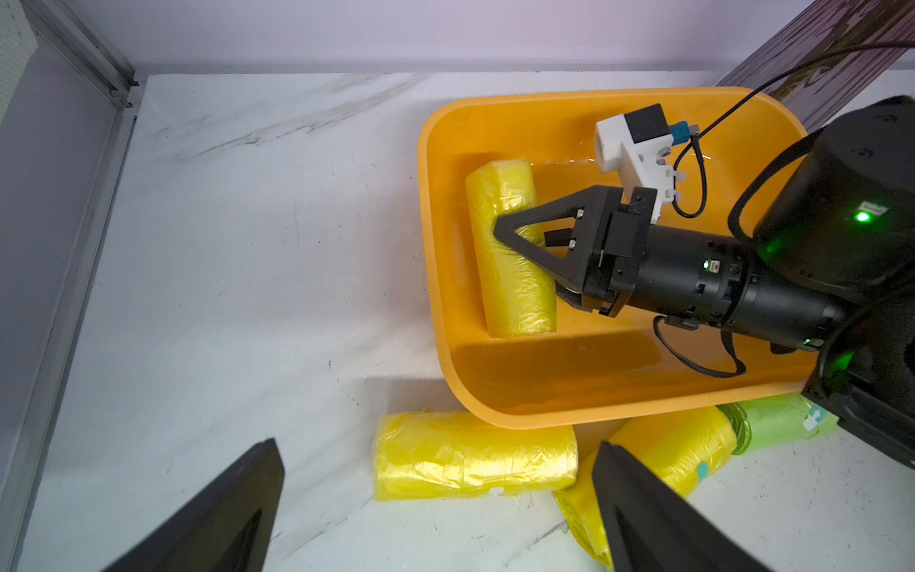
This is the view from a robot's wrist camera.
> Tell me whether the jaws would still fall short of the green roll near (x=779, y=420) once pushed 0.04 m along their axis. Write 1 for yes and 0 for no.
1
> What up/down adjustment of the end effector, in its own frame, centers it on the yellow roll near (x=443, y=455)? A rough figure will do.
Move the gripper 4 in down.
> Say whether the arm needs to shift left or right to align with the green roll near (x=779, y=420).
Confirmed: right.
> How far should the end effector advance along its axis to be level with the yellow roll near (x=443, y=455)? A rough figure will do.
3 in from the fingertips.
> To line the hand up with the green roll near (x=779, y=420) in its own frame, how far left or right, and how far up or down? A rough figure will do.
It's 9 in right and 4 in down in the gripper's frame.
